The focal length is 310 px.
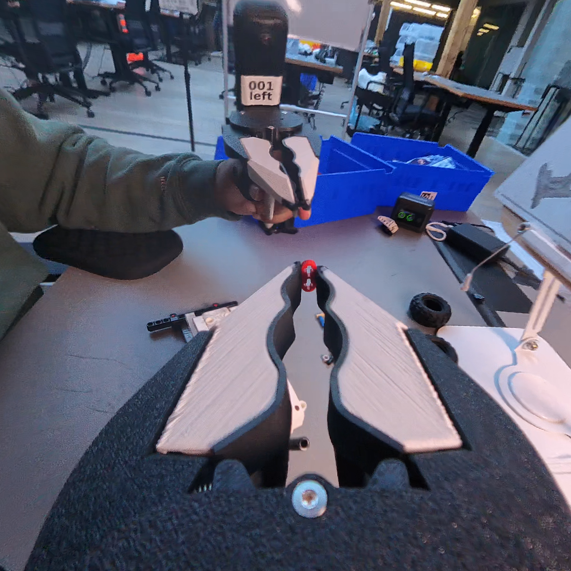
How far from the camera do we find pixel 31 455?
251 millimetres

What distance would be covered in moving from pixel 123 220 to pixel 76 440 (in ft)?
0.950

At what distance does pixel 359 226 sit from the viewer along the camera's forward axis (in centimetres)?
61.6

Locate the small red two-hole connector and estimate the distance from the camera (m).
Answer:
(308, 275), 0.139 m

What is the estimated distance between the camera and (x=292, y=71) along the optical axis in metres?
2.723

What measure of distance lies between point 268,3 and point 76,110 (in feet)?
13.049

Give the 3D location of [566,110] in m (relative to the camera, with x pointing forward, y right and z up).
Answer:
(4.181, 4.032, 2.493)

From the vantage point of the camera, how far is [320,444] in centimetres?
27.2

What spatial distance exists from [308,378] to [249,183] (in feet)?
0.676

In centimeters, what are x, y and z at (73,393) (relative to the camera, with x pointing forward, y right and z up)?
(29.5, -18.9, -9.9)

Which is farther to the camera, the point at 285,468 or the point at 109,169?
the point at 109,169

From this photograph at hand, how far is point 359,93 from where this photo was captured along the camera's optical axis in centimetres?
237.6

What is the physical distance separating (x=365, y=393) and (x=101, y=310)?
0.381 m

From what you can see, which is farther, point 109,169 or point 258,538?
point 109,169

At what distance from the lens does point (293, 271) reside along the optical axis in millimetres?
128

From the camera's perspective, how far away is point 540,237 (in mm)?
269

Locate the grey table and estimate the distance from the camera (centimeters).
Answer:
[64,350], 33.0 centimeters

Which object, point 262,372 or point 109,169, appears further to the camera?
point 109,169

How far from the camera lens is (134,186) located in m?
0.429
